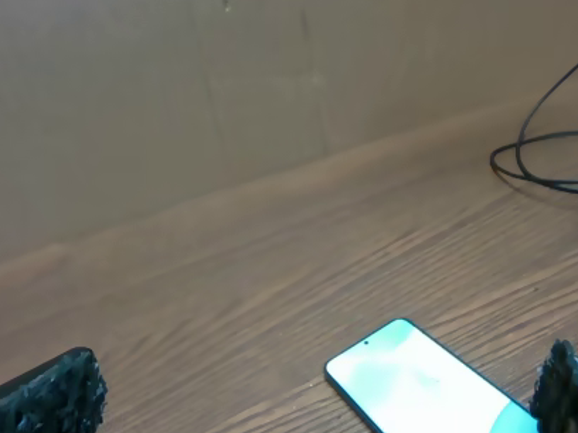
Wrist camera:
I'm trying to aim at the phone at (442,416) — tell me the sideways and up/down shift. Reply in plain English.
In the wrist camera view, aligning the jaws with the phone at (442,416) takes a move of 6.7 cm right and 15.3 cm down.
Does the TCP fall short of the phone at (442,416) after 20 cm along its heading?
No
